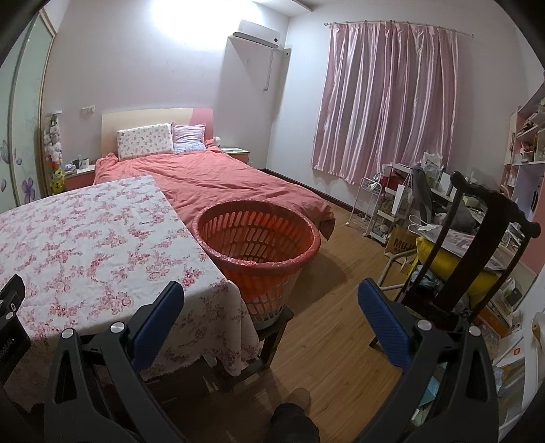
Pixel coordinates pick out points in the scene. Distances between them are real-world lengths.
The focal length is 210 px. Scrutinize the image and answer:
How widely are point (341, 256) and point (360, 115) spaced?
1686 millimetres

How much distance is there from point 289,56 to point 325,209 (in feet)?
9.532

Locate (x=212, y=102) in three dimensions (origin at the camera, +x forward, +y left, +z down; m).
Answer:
(2.394, 0.820, -1.590)

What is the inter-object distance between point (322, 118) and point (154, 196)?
2.564 m

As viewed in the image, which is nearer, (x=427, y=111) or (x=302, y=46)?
(x=427, y=111)

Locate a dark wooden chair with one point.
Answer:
[477,245]

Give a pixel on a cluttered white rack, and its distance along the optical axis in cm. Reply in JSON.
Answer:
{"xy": [382, 208], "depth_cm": 188.9}

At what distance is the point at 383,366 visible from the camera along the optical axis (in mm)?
748

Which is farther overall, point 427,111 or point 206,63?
point 206,63

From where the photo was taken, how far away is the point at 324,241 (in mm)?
1769

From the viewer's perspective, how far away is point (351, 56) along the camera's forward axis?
1.891 meters

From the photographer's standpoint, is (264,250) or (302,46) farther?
(302,46)

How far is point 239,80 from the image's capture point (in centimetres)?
248.0

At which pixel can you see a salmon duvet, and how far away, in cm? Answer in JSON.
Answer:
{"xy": [218, 181], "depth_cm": 143.2}

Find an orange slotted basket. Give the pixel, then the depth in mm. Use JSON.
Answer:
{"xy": [259, 235], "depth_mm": 576}

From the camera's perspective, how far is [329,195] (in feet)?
9.050

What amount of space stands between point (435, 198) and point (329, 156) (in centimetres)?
147.1

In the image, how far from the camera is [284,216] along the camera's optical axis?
0.535 meters

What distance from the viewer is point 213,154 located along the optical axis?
86.28 inches

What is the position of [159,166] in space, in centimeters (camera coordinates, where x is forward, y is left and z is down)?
(163.0, 101.1, -48.8)

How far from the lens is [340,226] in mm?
2084
